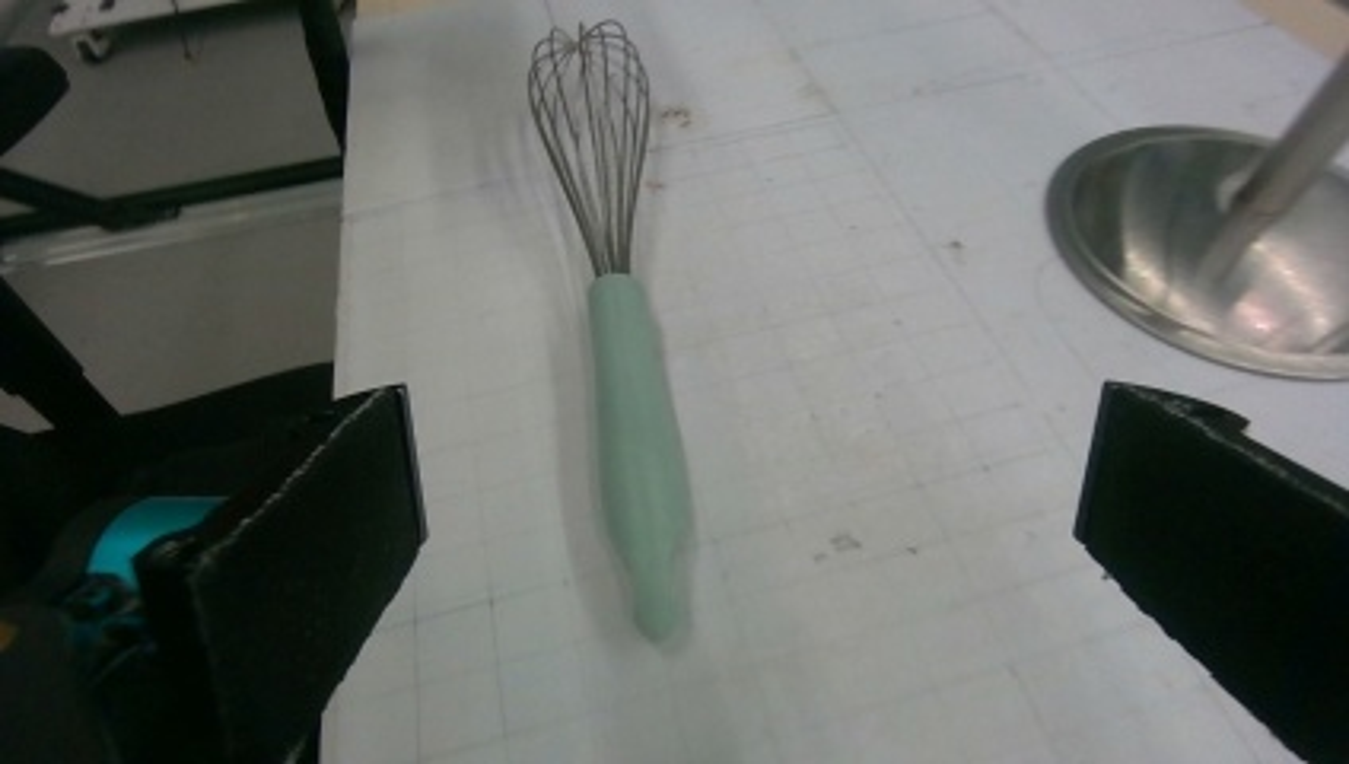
With respect to the picture, does the whisk head down or up to reach the pale green handle?
Answer:
down
The pale green handle narrower than 0.01 m?
Answer:
Nope
Imagine the robot picked up the whisk and placed it at the pale green handle. Would it have moved the object closer to the camera or farther from the camera?
Answer:
closer
